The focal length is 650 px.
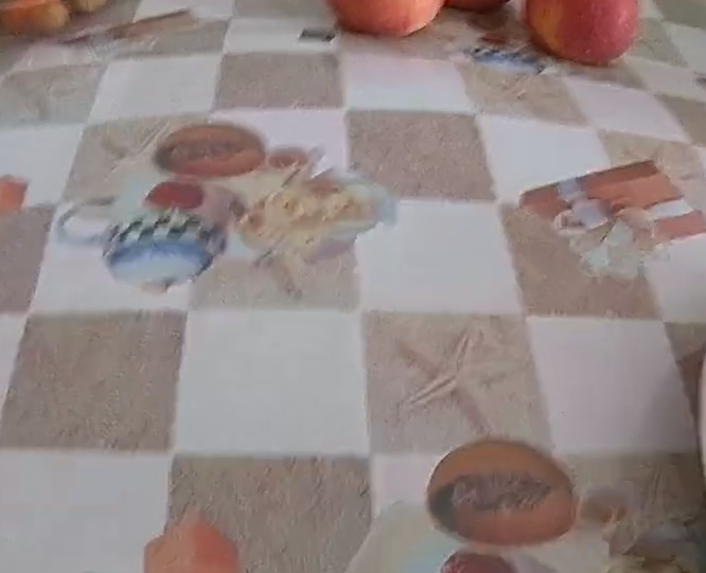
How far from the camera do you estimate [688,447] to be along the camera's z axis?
222 millimetres

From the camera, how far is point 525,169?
0.31 m

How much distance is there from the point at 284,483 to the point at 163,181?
0.15 m

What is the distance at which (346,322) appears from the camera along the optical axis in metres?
0.24

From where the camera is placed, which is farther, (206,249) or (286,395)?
(206,249)

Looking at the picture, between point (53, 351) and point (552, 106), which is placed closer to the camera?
point (53, 351)

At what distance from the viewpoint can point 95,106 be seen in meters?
0.32

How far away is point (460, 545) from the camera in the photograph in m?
0.19

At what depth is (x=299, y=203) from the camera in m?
0.28

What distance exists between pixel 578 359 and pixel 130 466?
171 millimetres

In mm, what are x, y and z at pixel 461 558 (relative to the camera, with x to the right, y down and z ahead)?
(35, 84, 189)

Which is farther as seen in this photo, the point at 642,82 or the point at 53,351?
the point at 642,82

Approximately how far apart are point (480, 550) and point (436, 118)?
215mm

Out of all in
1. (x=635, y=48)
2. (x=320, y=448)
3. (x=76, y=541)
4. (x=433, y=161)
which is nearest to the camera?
(x=76, y=541)

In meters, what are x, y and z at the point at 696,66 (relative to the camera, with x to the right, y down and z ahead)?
(0.263, -0.179, 0.433)

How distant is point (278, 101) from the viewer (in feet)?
1.07

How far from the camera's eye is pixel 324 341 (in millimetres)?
239

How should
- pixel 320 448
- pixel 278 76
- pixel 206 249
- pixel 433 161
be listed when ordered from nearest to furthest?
pixel 320 448, pixel 206 249, pixel 433 161, pixel 278 76

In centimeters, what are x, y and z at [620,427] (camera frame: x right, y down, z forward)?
(10.1, 4.9, 22.6)

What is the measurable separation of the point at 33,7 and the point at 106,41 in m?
0.06

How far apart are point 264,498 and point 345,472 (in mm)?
28

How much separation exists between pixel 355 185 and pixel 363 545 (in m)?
0.16

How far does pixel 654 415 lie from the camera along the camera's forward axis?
0.756 feet
